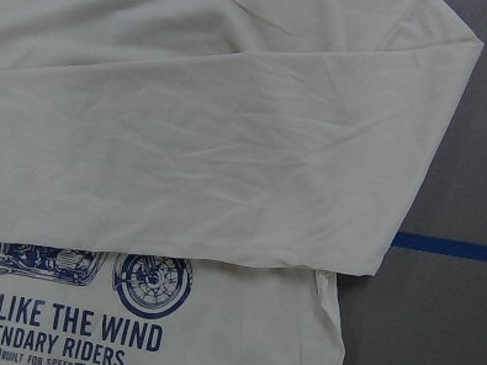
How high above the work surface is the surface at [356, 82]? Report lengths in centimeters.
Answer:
0.0 centimeters
